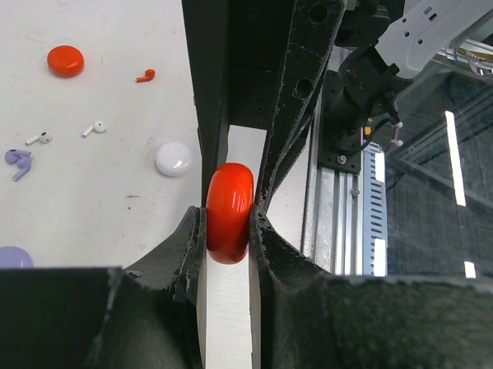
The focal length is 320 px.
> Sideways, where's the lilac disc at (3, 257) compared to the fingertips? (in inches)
left: 9.6 in
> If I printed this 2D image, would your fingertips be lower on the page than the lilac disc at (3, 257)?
no
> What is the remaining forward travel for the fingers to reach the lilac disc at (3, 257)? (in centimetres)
6.6 cm
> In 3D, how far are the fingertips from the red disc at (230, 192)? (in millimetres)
14 mm
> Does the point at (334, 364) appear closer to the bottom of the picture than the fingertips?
yes
